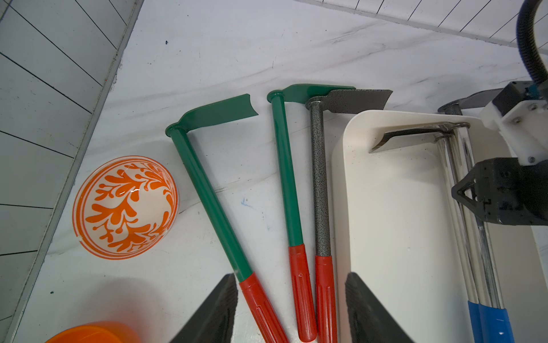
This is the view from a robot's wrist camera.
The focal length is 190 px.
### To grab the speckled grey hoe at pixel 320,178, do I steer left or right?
The answer is right.

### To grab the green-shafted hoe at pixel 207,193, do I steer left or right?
The answer is left.

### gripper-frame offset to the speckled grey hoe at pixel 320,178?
It's 2.3 in right, 2.1 in down and 7.7 in forward.

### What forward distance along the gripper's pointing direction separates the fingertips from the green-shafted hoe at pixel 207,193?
6.5 in ahead.

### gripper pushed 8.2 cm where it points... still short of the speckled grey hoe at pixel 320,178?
yes

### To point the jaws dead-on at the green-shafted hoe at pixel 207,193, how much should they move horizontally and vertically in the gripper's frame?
In the gripper frame, pointing the fingers straight at the green-shafted hoe at pixel 207,193 calls for a shift of 4.1 in left and 2.3 in down.

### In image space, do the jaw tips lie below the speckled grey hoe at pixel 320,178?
Yes.

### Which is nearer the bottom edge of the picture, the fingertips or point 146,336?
Point 146,336 is nearer the bottom of the picture than the fingertips.

